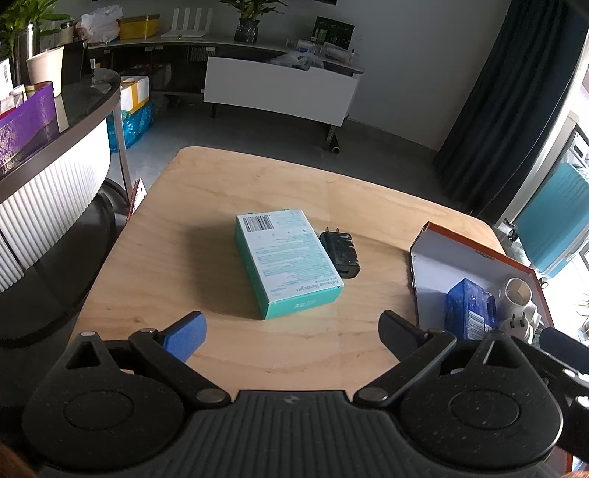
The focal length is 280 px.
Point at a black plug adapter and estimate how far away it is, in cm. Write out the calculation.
Location: (339, 254)
Edges: (331, 231), (356, 275)
Apparent size = sqrt((356 - 331)**2 + (275 - 231)**2) = 51 px
True size ~ 5.2 cm
Distance = focal length * true size / apparent size = 280 * 5.2 / 51 = 28.5 cm
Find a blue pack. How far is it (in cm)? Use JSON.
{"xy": [469, 308], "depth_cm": 24.5}
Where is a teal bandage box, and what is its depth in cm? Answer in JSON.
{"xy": [287, 262], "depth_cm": 22.9}
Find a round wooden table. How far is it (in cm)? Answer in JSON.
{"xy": [228, 191], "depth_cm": 32.0}
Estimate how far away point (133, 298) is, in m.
0.203
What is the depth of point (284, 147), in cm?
117.7
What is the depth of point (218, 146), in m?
1.071
